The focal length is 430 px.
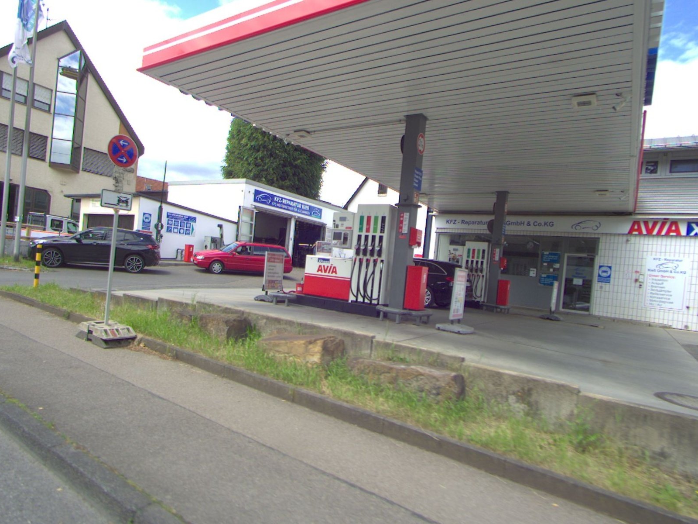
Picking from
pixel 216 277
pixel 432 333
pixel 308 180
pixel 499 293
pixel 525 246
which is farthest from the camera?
pixel 308 180

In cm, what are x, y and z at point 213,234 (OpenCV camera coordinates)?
(-721, -142, 2259)

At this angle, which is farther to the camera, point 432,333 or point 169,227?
point 169,227

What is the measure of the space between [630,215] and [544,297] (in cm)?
406

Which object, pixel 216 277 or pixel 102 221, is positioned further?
pixel 102 221

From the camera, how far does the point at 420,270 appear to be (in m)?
8.29

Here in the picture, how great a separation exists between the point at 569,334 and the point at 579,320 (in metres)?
5.63

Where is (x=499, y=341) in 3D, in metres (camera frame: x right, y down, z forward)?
(2.53, 1.30, 7.40)

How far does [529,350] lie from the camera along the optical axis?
6.82 m

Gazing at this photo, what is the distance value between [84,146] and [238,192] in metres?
11.5

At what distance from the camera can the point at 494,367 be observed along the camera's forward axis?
5.30 metres

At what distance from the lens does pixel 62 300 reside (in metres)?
7.29

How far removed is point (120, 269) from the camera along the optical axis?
53.6ft

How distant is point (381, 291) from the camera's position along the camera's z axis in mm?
8472

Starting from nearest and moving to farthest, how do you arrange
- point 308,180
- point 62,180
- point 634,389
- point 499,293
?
point 634,389, point 499,293, point 62,180, point 308,180

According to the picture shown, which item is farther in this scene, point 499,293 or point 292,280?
point 292,280

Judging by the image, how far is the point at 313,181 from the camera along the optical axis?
39.5m

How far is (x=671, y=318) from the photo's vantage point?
1525 cm

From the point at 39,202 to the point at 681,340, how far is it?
30.8 meters

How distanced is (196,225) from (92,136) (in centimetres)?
1225

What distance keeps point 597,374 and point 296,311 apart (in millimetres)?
5050

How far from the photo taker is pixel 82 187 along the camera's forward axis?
27.1m

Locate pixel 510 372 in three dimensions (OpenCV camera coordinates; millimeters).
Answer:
(1874, 1245, 5092)
